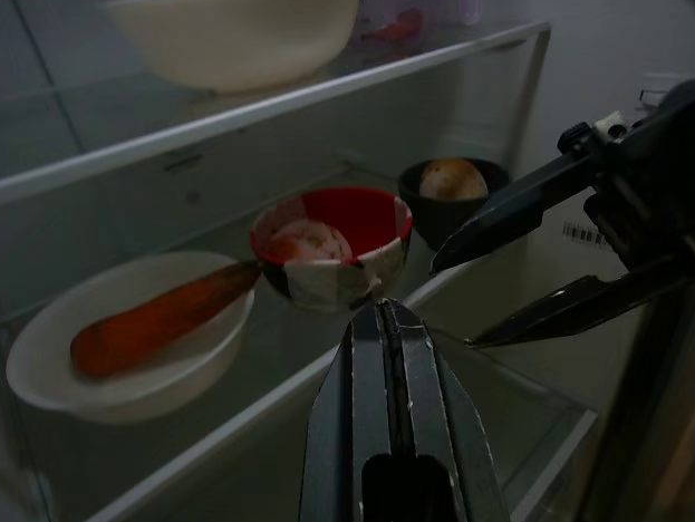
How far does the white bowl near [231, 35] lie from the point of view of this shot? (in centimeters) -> Estimated at 24.0 cm.
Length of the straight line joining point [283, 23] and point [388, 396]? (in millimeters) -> Roughly 239 mm in a straight line.
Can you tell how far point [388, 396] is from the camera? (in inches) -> Maybe 2.9 in.
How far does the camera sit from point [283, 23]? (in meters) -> It's about 0.251 m away.
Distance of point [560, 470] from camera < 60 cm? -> Yep
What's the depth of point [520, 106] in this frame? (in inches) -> The depth is 16.0 in.
